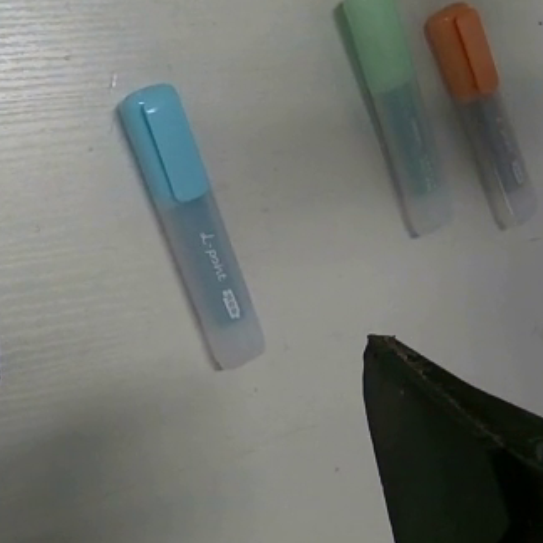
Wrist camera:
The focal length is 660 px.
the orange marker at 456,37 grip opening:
21 millimetres
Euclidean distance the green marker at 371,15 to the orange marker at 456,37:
54 millimetres
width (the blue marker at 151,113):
23 millimetres
